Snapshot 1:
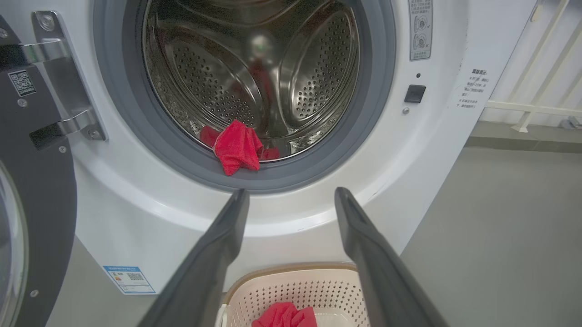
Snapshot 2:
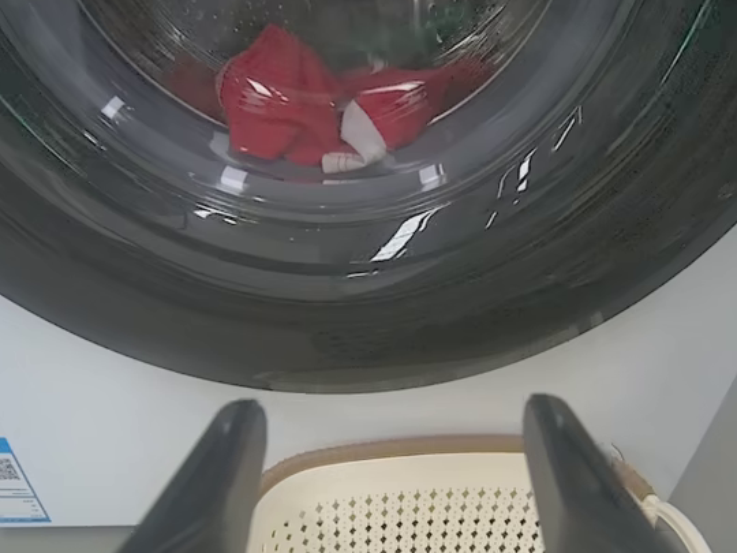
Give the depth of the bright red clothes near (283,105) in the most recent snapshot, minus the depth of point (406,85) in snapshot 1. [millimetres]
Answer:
137 millimetres
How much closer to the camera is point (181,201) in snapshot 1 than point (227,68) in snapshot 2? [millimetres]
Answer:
63 millimetres
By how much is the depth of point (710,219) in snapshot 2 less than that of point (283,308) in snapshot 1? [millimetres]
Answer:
89 millimetres
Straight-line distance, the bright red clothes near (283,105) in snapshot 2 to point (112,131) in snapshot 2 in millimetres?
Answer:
about 99 millimetres
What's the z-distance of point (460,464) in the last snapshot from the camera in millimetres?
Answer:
about 462 millimetres
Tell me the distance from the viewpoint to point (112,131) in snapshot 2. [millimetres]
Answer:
about 351 millimetres
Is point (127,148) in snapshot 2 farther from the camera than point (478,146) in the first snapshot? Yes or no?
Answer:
no
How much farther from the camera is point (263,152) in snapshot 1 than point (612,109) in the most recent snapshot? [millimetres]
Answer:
61 millimetres
